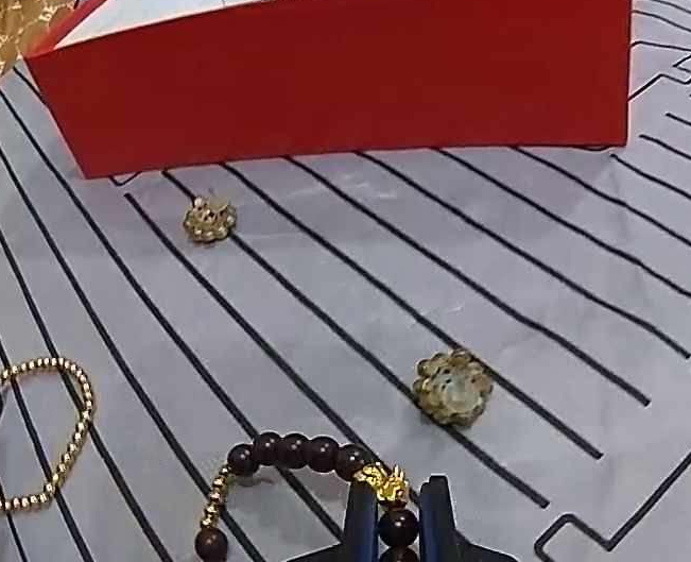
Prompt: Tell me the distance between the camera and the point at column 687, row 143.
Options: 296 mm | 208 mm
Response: 208 mm

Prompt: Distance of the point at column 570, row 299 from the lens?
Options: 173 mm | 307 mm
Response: 173 mm

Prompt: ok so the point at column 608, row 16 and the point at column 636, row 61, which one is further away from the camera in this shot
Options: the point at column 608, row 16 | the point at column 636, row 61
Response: the point at column 636, row 61

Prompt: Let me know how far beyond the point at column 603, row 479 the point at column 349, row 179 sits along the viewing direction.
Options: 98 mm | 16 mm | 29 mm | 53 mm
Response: 98 mm

